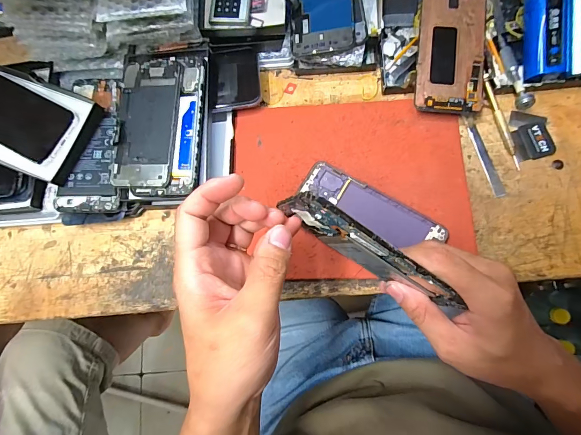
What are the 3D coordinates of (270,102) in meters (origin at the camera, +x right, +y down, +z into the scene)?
(-0.024, -0.141, 0.408)

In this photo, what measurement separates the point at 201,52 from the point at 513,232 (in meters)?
0.387

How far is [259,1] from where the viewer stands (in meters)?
0.380

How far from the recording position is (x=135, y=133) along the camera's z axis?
0.369 m

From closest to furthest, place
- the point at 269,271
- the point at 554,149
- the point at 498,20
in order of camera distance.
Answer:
1. the point at 269,271
2. the point at 554,149
3. the point at 498,20

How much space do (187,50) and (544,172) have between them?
41.2cm

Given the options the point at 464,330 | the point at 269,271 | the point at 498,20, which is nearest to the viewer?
the point at 269,271

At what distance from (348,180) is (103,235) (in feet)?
0.948

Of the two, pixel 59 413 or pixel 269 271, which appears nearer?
pixel 269 271

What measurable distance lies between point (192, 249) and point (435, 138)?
291 millimetres

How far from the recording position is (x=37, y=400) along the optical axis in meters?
0.492

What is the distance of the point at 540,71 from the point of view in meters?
0.346

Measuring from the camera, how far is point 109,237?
39.2 cm

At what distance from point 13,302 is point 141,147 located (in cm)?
23.1

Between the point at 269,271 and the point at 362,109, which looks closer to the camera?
the point at 269,271

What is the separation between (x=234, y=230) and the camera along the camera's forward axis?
25.6cm

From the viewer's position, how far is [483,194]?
0.352m

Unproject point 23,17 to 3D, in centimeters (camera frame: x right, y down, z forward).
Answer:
(-27.2, -20.4, 34.8)

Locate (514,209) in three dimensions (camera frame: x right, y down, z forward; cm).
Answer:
(23.3, -0.9, 34.5)

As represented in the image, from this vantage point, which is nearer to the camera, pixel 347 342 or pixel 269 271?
pixel 269 271

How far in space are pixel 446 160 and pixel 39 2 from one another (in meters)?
0.442

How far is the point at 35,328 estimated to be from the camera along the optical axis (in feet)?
1.819

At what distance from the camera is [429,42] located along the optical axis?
1.206 ft
